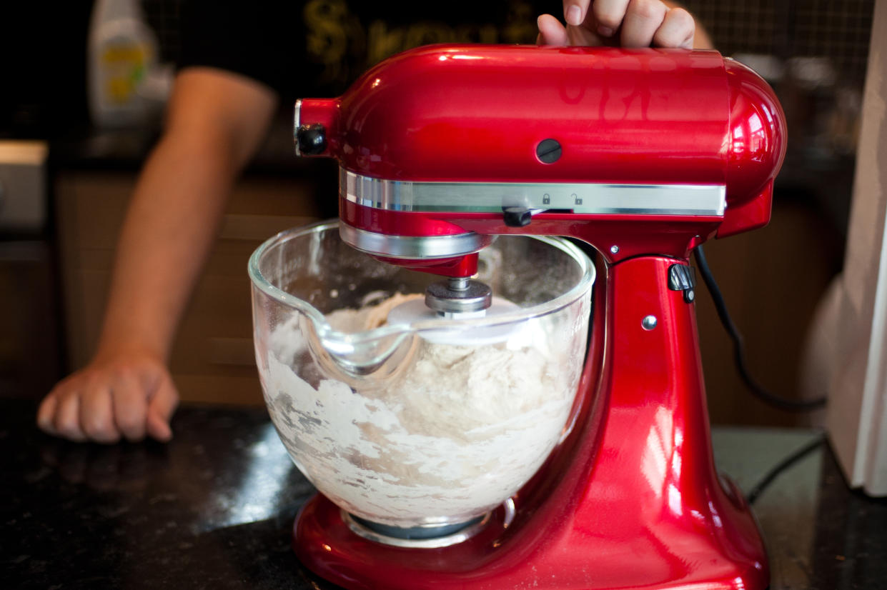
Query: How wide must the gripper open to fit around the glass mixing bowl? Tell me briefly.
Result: Edge to edge, the glass mixing bowl spans 20.7 centimetres.
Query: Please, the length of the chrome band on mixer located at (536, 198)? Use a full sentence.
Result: The estimate for the length of the chrome band on mixer located at (536, 198) is 24.3 centimetres.
